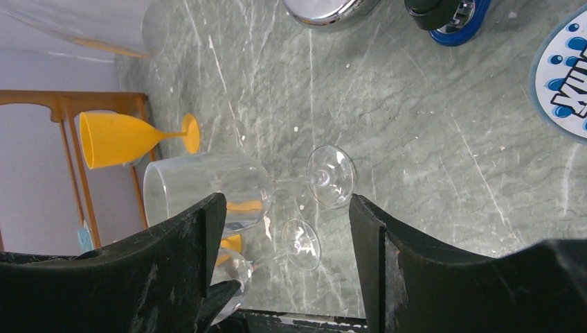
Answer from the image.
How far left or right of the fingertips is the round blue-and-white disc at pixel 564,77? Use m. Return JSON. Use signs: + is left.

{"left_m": -0.122}

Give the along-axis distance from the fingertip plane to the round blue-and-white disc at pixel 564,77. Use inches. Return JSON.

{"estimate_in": 1.3}

